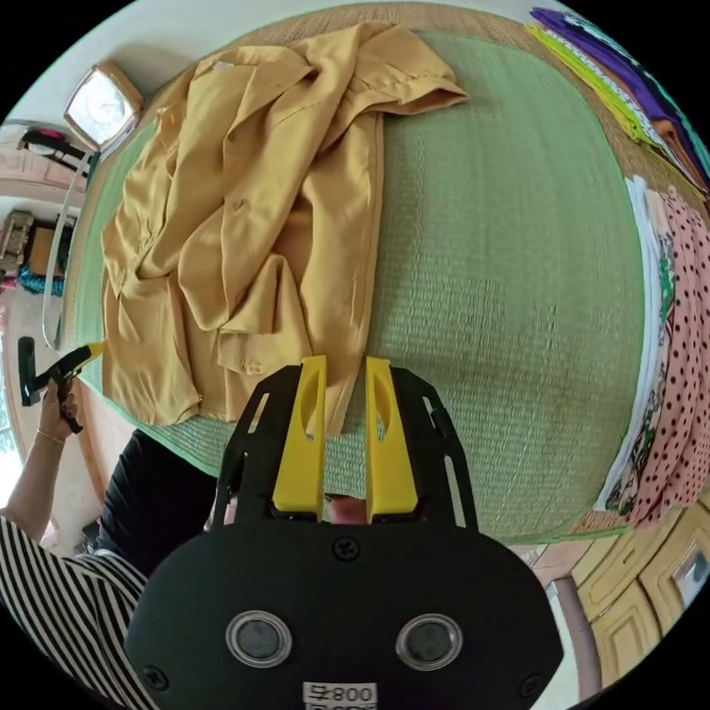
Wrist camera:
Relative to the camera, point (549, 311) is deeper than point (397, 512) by 3.6 inches.
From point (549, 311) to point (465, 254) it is 3.3 inches.
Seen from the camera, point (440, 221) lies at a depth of 6.5 inches.
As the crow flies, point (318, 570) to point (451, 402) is 5.9 inches.
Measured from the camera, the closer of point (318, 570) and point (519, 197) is point (318, 570).
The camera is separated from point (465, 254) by 6.2 inches.
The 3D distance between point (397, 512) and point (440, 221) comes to 7.6 inches.
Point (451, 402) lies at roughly 6.4 inches from the camera.
